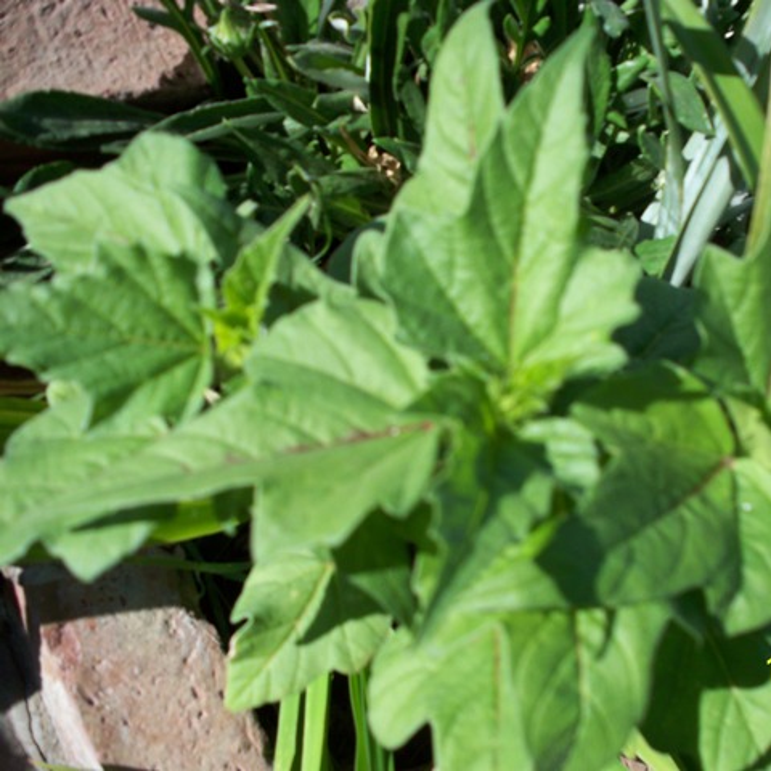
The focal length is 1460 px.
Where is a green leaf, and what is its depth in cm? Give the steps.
Pixel: (516, 252)
Endpoints: (506, 410), (577, 34)
Apparent size = sqrt((577 - 506)^2 + (410 - 34)^2) = 383 px
Actual size ≈ 10.3 cm
Depth = focal length * actual size / apparent size = 1460 * 10.3 / 383 = 39.3 cm
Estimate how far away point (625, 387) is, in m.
0.382
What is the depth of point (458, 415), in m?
0.371
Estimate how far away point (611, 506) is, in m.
0.358
